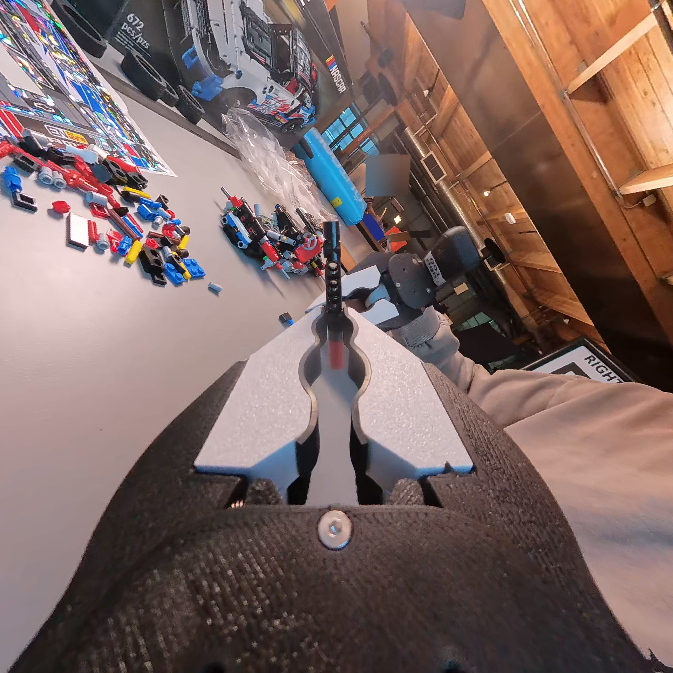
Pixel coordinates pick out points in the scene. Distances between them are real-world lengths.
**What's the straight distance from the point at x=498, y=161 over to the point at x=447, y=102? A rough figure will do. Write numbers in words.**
one hundred seventy-seven centimetres

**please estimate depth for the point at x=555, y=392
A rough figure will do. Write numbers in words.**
forty centimetres

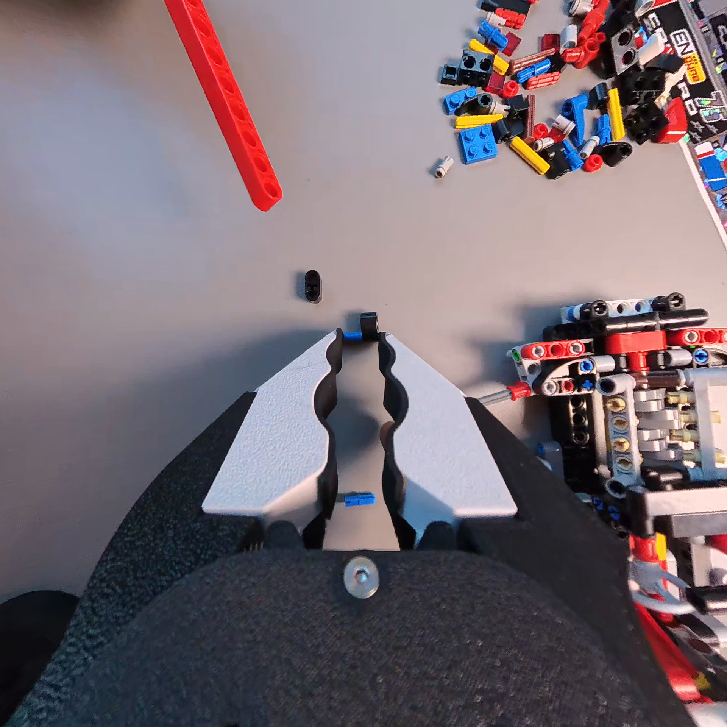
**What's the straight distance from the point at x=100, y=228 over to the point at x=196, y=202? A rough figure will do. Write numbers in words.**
five centimetres

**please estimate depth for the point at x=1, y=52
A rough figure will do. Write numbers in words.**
sixteen centimetres

